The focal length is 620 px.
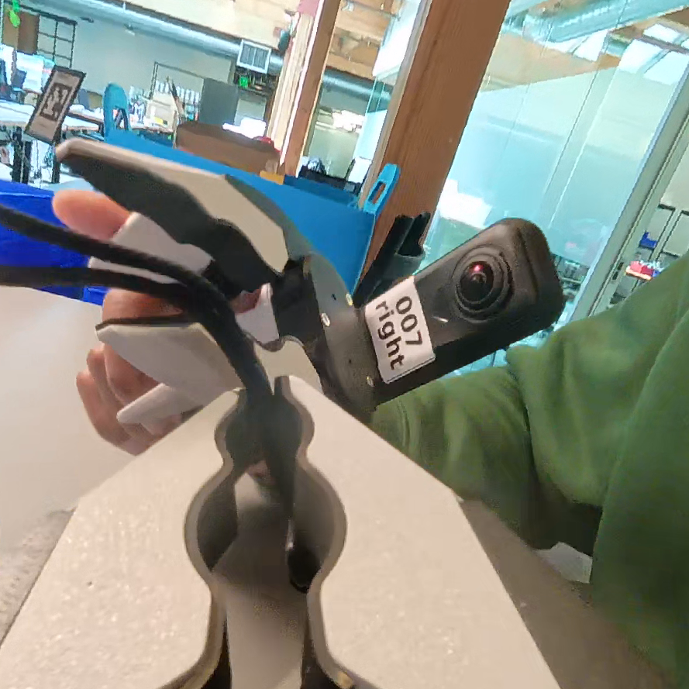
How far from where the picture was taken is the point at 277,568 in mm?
300

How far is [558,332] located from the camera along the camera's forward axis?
42.6 centimetres

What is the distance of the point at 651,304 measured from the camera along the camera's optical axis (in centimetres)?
39.1

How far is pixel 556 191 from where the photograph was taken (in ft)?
13.028

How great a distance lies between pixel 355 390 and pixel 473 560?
175mm

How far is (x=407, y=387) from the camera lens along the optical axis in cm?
28.8

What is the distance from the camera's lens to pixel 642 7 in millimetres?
4288

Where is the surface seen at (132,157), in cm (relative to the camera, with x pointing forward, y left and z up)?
(17.8, 6.0, 4.9)

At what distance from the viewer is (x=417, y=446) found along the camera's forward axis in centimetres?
37.4

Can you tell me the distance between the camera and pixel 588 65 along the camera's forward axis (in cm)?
433.1

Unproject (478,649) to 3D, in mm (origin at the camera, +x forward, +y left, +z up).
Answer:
(70, -15, -36)

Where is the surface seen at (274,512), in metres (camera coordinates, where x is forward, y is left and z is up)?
(0.351, 0.042, -0.102)

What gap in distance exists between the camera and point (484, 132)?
16.112 ft
